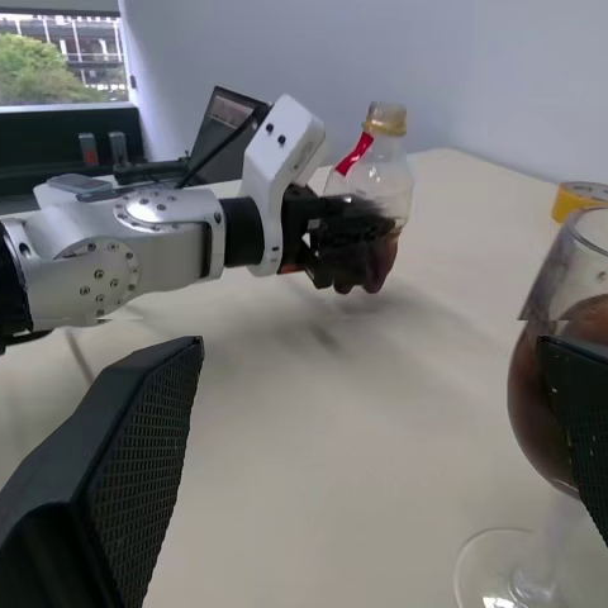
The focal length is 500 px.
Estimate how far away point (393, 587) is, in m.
0.23
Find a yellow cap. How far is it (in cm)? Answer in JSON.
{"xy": [385, 119], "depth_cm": 35.4}
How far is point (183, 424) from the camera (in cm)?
9.0
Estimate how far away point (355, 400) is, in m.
0.34
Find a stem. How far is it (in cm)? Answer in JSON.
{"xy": [532, 579], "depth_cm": 23.8}
